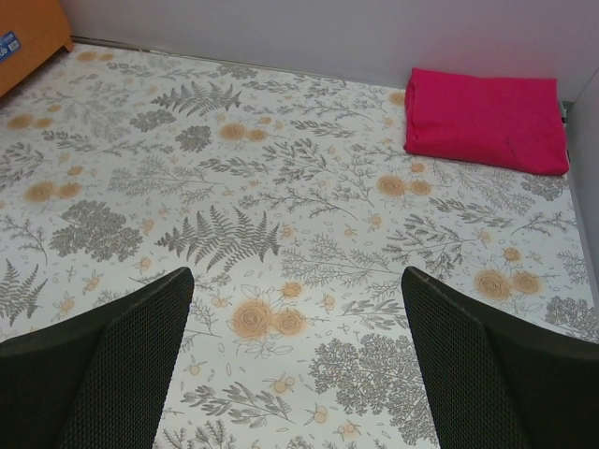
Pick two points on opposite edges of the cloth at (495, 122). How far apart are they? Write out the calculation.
Actual size ≈ 22.6 cm
Opposite edges: (406, 115), (562, 128)
Apparent size = √((562 - 406)² + (128 - 115)²) = 157 px
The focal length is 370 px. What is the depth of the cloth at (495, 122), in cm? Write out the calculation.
Depth = focal length · actual size / apparent size = 370 · 22.6 / 157 = 53.3 cm
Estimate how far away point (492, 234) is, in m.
0.466
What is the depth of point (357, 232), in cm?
47.1
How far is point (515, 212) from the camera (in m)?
0.485
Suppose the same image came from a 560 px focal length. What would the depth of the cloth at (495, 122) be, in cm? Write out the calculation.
Depth = focal length · actual size / apparent size = 560 · 22.6 / 157 = 80.6 cm
